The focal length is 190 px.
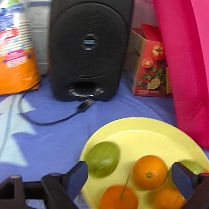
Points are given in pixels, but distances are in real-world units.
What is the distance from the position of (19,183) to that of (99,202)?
0.123 m

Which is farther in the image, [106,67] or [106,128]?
[106,67]

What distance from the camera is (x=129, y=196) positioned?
0.168m

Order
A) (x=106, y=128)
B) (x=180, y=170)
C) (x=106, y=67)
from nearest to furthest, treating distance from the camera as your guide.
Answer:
(x=180, y=170)
(x=106, y=128)
(x=106, y=67)

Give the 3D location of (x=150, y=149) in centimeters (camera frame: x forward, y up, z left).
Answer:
(25.7, -6.5, -6.5)

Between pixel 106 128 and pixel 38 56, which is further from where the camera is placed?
pixel 38 56

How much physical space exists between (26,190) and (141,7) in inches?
15.66

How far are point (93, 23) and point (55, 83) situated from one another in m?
0.113

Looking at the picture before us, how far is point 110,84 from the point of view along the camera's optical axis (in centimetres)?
31.5

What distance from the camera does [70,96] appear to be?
12.37 inches

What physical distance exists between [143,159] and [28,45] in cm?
26.5

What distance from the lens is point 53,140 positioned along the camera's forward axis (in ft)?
0.819

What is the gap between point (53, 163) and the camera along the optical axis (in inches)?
8.74

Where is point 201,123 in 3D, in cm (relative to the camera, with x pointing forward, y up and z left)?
(24.0, -2.6, -14.0)

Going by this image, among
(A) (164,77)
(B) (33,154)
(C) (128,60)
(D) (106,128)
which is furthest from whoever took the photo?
(C) (128,60)

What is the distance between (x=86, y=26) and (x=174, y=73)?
0.501 ft

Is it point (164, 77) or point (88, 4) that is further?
point (164, 77)

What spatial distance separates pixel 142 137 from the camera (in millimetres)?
271

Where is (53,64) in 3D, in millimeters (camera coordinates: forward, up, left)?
(279, 63, 80)

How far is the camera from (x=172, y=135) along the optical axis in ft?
0.888

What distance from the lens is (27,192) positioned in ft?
0.267

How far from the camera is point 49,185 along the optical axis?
85 mm

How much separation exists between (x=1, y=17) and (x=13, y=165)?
0.233m
